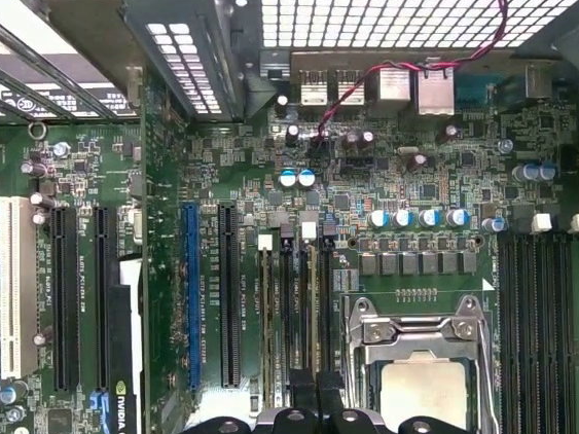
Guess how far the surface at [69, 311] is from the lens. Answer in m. Its depth is about 0.198 meters.
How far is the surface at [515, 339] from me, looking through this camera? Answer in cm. Approximately 20.8 centimeters.
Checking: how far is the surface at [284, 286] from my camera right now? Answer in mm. 205 millimeters from the camera.
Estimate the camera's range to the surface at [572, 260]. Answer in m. The depth is 0.212 meters.
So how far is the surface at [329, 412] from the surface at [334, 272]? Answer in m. Approximately 0.091 meters.
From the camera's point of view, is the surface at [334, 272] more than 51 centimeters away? No
